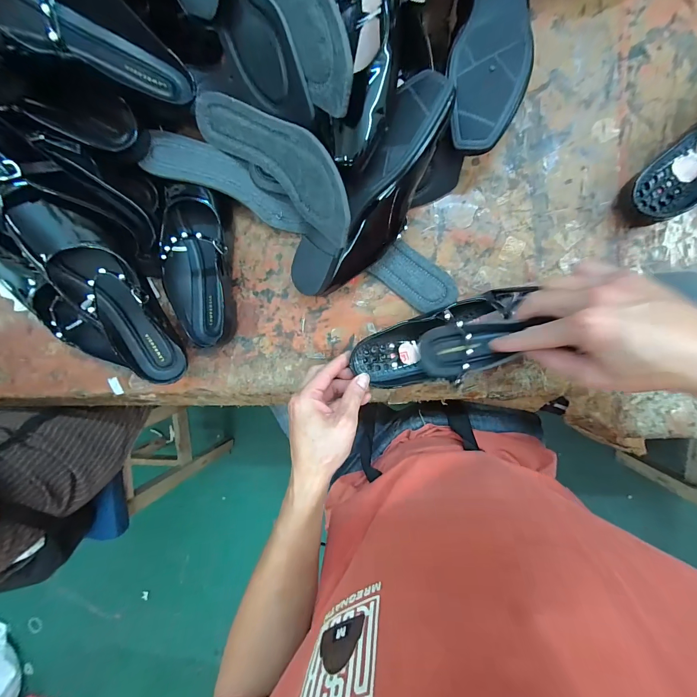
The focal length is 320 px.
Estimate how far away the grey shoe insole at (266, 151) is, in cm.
32.9
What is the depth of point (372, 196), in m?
0.301
